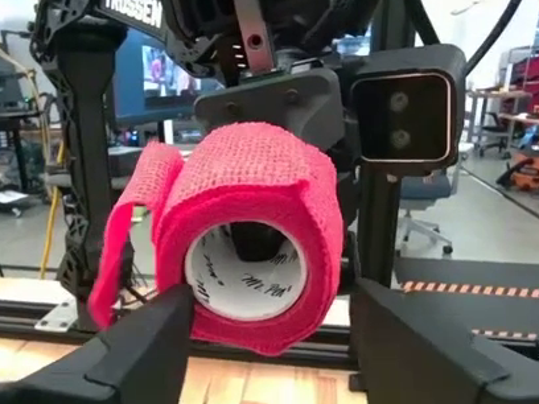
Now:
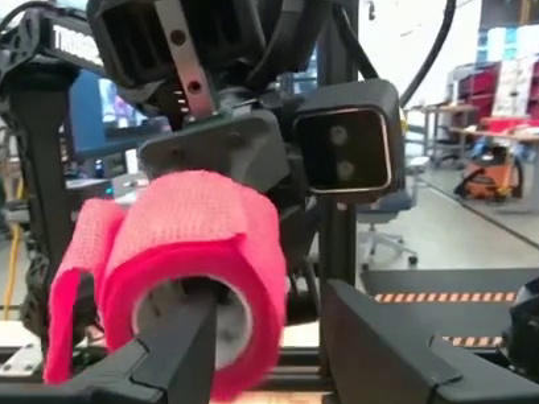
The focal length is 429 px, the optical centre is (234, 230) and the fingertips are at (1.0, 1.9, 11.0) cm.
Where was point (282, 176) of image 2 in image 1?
[337, 138]
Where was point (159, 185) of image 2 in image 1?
[219, 133]
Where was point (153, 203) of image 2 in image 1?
[214, 149]
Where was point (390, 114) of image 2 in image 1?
[457, 80]
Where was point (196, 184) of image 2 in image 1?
[257, 133]
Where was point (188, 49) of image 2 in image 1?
[252, 0]
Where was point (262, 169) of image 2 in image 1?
[318, 129]
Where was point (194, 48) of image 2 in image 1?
out of view
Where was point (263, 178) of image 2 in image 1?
[320, 138]
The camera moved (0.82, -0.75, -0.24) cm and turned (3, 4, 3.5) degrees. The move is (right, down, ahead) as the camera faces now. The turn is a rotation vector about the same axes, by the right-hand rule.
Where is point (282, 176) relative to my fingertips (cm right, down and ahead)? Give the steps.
Match in image 1: (337, 138)
Lens distortion: small
With the camera's turn undone = (337, 138) rotated by (-3, -4, -3.5) degrees = (300, 157)
Shift in y = 157 - 176 = -19 px
Pixels from centre = 157 - 230 = -73 px
Depth = (focal length * move down - pixels from centre * move ahead) / shift = (429 * (-0.75) - (-73) * (-0.24)) / (-19) = (-321.75 - 17.52) / (-19) = -339.27 / (-19) = 17.9 cm
Right of the camera = (x - centre x) * depth / focal length = (282 - 234) * 17.9 / 429 = 2.0 cm
Down from the camera = (y - centre y) * depth / focal length = (176 - 230) * 17.9 / 429 = -2.3 cm
Offset = (right, down, depth) - fingertips = (2.0, -2.3, 17.9) - (1.0, 1.9, 11.0) = (1.0, -4.2, 6.9) cm
Between the fingers? no
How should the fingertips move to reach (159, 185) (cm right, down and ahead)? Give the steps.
Match in image 1: (219, 133)
Lens distortion: small
With the camera's turn undone = (219, 133) rotated by (-3, -4, -3.5) degrees = (184, 158)
Shift in y = 158 - 185 = -27 px
Pixels from centre = 158 - 230 = -72 px
Depth = (focal length * move down - pixels from centre * move ahead) / shift = (429 * (-0.75) - (-72) * (-0.24)) / (-27) = (-321.75 - 17.28) / (-27) = -339.03 / (-27) = 12.6 cm
Right of the camera = (x - centre x) * depth / focal length = (159 - 234) * 12.6 / 429 = -2.2 cm
Down from the camera = (y - centre y) * depth / focal length = (185 - 230) * 12.6 / 429 = -1.3 cm
Offset = (right, down, depth) - fingertips = (-2.2, -1.3, 12.6) - (1.0, 1.9, 11.0) = (-3.2, -3.2, 1.6) cm
Between the fingers? no
